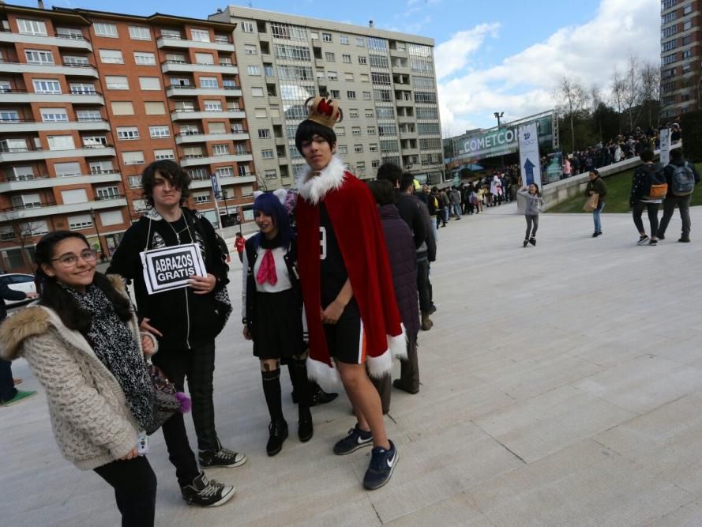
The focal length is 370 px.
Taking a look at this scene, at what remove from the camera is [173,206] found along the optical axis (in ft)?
7.55

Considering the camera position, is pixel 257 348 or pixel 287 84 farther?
pixel 287 84

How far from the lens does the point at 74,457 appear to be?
60.2 inches

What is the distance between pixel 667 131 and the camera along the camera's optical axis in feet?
39.2

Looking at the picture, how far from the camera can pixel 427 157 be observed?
60786mm

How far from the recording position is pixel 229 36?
43514mm

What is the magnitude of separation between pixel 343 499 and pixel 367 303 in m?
1.16

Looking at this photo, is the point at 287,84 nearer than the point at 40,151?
No

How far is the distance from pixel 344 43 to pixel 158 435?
5866 cm

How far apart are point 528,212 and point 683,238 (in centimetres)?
288

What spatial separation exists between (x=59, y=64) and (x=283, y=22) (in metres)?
25.4

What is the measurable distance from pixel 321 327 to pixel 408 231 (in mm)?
1215

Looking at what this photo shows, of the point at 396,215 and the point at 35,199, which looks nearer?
the point at 396,215

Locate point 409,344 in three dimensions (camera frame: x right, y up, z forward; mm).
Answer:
(497, -689, 3154)

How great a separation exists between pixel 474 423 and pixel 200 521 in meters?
1.88

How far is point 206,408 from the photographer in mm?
2514

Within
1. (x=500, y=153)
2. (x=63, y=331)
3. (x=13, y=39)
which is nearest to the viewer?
(x=63, y=331)

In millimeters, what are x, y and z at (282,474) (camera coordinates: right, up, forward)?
(-457, -1401, 2453)

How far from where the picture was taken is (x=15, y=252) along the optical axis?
34550 mm

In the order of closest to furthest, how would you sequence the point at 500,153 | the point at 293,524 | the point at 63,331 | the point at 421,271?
the point at 63,331 → the point at 293,524 → the point at 421,271 → the point at 500,153

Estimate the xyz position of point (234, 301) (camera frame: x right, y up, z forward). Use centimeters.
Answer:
(-271, -88, 857)

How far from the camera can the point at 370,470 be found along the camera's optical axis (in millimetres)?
2258

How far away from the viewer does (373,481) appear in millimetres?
2201
